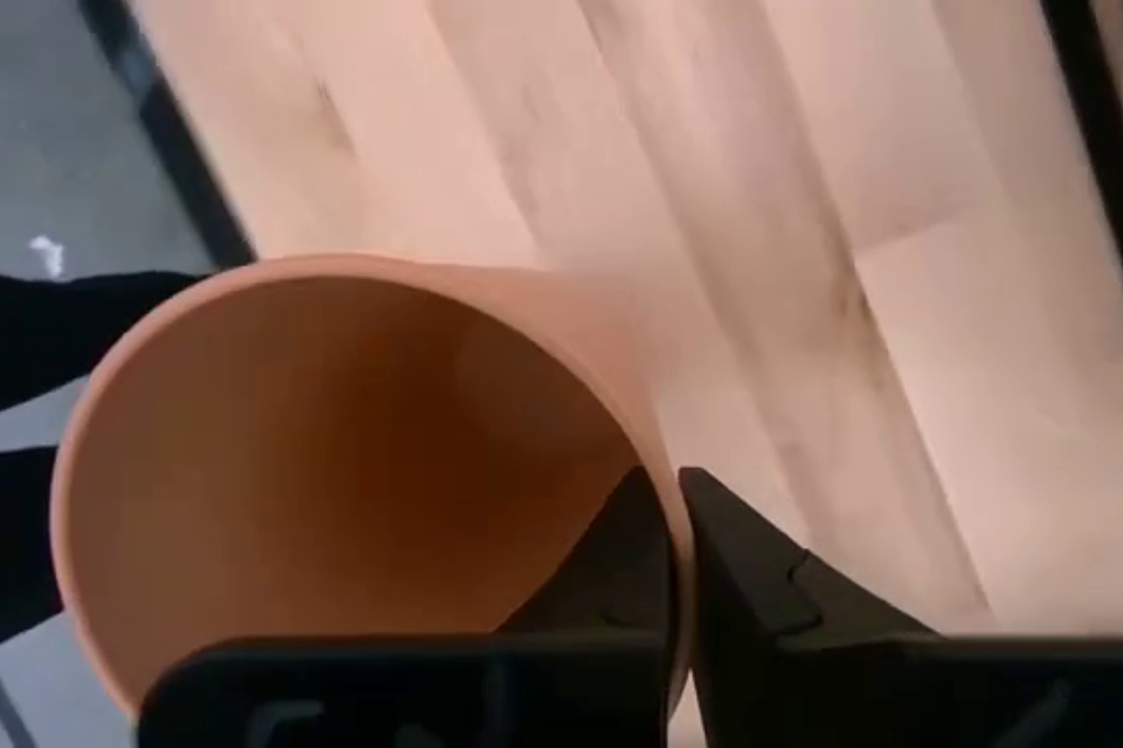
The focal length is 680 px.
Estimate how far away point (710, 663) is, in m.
0.081
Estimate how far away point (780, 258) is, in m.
0.208
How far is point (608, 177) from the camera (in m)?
0.214
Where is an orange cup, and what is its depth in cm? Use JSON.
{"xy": [352, 449], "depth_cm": 14.9}
